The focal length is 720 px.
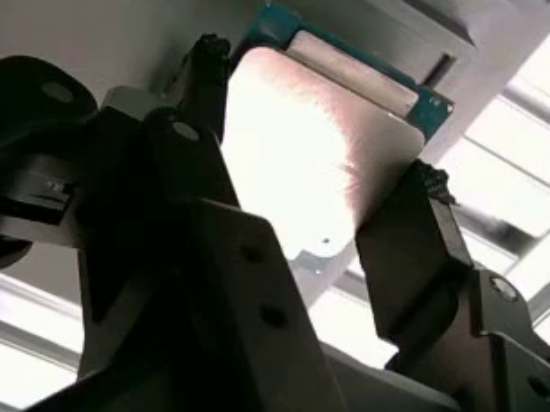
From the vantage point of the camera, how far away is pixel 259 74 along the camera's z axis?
134 millimetres

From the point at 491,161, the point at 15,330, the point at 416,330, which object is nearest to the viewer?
the point at 416,330

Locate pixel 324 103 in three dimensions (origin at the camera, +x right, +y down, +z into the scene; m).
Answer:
(0.010, -0.020, 0.138)

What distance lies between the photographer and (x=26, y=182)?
0.331 ft

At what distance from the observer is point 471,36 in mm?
173

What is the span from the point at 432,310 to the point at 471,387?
0.105ft

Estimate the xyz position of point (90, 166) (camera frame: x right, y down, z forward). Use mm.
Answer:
(-27, -6, 104)

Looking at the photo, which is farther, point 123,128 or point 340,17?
point 340,17

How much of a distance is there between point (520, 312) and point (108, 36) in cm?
11.5

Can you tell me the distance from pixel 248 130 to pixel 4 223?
0.179ft

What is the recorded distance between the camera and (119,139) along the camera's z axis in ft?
0.351

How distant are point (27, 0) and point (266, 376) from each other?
0.131m

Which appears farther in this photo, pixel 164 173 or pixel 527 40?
pixel 527 40

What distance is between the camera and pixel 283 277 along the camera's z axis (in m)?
0.087

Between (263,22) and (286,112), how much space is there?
18 mm

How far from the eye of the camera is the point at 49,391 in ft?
0.849

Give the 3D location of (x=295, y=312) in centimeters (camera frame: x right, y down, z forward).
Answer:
(0.2, 1.2, 8.3)

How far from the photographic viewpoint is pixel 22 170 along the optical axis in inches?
3.93

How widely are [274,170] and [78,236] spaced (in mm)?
50

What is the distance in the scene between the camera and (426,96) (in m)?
0.141

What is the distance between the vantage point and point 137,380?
74 millimetres

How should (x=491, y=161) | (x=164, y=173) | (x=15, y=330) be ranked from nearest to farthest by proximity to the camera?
(x=164, y=173) < (x=491, y=161) < (x=15, y=330)
